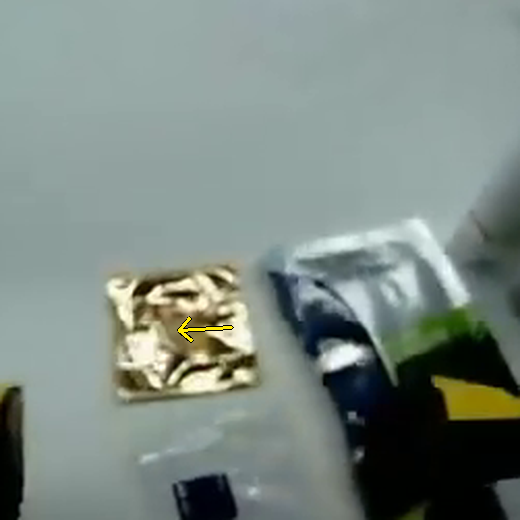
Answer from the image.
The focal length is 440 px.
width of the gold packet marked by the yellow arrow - 6.2 centimeters
